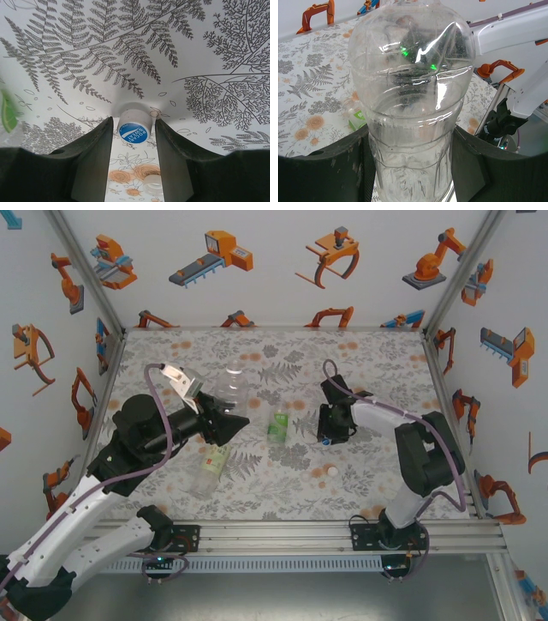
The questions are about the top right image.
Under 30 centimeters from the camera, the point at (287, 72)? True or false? False.
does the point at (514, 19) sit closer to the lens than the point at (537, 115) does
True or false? True.
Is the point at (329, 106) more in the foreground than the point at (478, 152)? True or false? False.
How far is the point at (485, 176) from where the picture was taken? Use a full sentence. The image puts the point at (485, 176) at a depth of 6.3 centimeters.
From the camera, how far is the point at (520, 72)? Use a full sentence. The distance from the camera to the point at (520, 72) is 71.2 centimeters.
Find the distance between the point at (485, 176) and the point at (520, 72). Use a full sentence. The point at (485, 176) and the point at (520, 72) sit about 80.2 centimeters from each other.
